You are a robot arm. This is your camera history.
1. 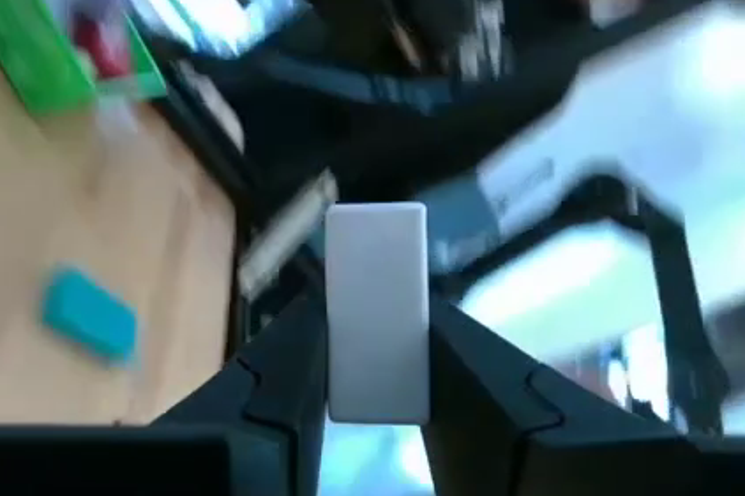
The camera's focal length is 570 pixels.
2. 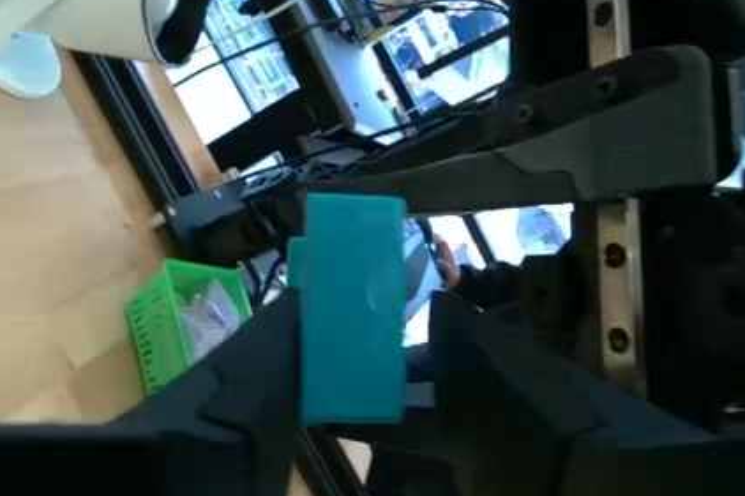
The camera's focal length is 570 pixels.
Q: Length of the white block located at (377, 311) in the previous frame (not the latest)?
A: Approximately 1.3 inches.
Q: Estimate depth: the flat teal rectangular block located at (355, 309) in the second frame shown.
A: It's about 3.6 inches away.
